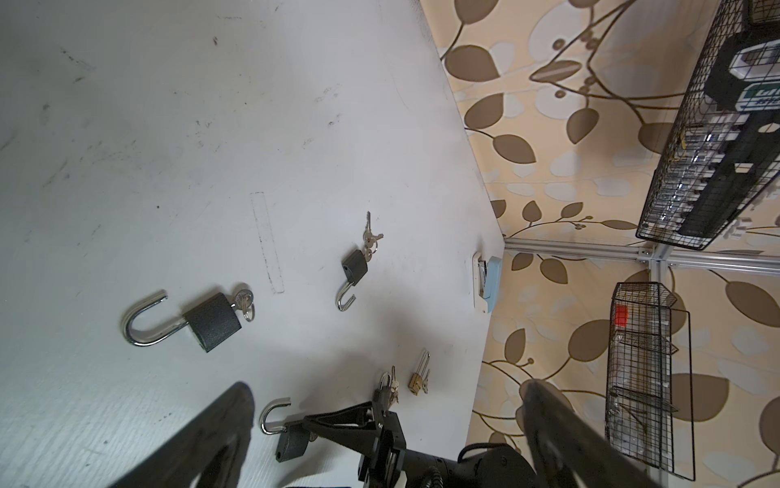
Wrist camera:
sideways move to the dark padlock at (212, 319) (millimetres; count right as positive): -131
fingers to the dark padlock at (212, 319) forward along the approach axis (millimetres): 99
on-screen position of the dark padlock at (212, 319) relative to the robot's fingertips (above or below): above
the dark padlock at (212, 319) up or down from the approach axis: down
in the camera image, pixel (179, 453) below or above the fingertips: below
